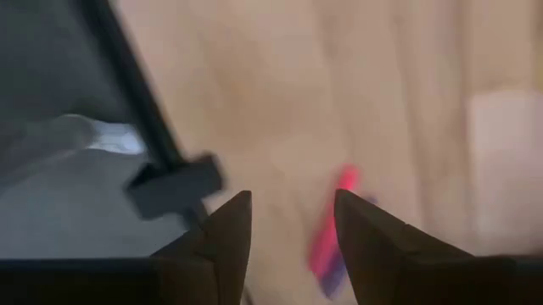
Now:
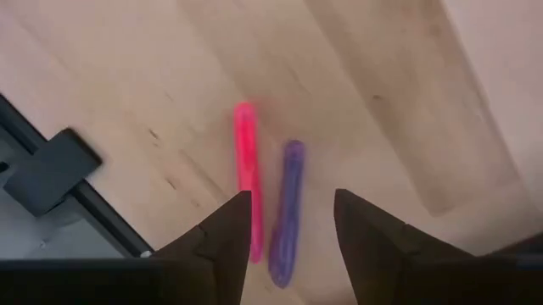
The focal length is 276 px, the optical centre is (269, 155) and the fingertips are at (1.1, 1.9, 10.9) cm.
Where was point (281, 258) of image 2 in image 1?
[337, 277]
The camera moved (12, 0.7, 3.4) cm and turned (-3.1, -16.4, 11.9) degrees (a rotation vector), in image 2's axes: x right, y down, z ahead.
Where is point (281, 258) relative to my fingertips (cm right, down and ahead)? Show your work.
Match in image 1: (337, 277)
Lens distortion: small
Without the rotation = (337, 277) rotated by (3.1, 16.4, -11.9) degrees = (453, 248)
Shift in x = 453 - 281 = 172 px
Pixels from centre = 453 - 269 = 184 px
Depth = (focal length · move right - pixels from centre · move ahead) / shift = (276 · 12 - 184 · 3.4) / 172 = (3312 - 625.6) / 172 = 2686.4 / 172 = 15.6 cm
Right of the camera = (x - centre x) · depth / focal length = (281 - 269) · 15.6 / 276 = 0.7 cm
Down from the camera = (y - centre y) · depth / focal length = (258 - 155) · 15.6 / 276 = 5.8 cm
Offset = (right, down, depth) - fingertips = (0.7, 5.8, 15.6) - (1.1, 1.9, 10.9) = (-0.4, 3.9, 4.7) cm
If I closed now, would that point be between the fingertips? no
